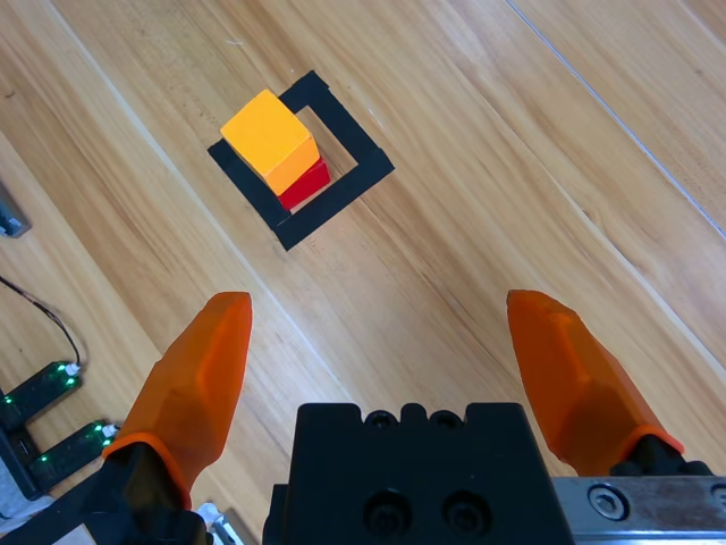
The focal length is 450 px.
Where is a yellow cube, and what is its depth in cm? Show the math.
Position in the image: (266, 133)
Edge pixels: (243, 109), (302, 173)
Size in the image = √((302 − 243)² + (173 − 109)²) = 87 px
Actual size ≈ 5.1 cm
Distance from the camera = focal length × actual size ÷ size in the image = 450 × 5.1 ÷ 87 = 26.4 cm
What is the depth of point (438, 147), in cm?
33.5
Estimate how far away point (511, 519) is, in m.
0.064
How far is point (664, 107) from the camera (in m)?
0.333
